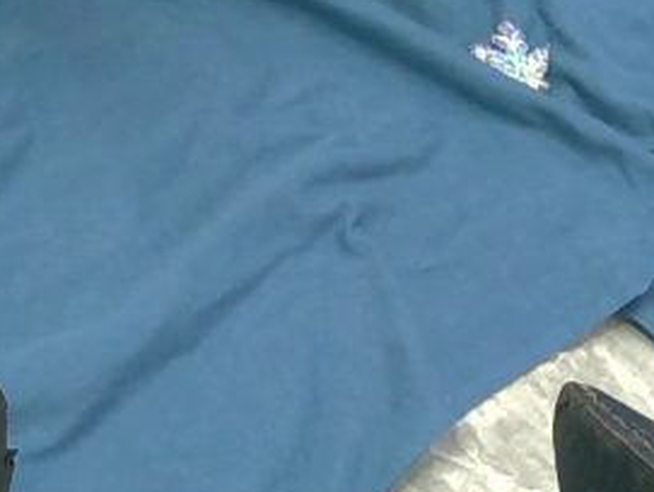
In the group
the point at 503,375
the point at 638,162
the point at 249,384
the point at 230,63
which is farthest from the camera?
the point at 638,162

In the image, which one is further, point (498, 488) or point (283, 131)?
point (283, 131)

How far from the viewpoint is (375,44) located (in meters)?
0.454

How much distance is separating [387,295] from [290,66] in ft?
0.386

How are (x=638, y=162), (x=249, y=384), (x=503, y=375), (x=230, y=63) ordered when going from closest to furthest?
(x=249, y=384) → (x=503, y=375) → (x=230, y=63) → (x=638, y=162)

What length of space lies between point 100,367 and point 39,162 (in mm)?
92

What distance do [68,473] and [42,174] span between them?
122 mm

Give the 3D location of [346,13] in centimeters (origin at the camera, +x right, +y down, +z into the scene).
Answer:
(0.9, -10.9, 45.1)

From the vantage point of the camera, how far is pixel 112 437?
34.3 cm

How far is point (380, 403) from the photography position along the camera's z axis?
1.228 ft

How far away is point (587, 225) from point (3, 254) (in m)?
0.256

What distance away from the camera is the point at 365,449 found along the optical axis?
0.364 m

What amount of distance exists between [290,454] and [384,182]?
0.132m

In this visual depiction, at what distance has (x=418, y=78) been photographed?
454 mm

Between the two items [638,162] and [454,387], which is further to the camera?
[638,162]

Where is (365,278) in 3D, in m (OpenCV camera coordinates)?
(0.016, 0.014, 0.399)

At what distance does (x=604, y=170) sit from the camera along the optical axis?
17.92 inches

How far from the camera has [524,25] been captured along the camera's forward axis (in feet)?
1.590

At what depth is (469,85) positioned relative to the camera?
1.492ft

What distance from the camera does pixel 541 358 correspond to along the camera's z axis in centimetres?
40.7

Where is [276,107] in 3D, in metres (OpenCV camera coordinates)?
(-0.023, -0.061, 0.425)

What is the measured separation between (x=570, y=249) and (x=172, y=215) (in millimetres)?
179

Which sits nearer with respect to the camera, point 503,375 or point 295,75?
point 503,375
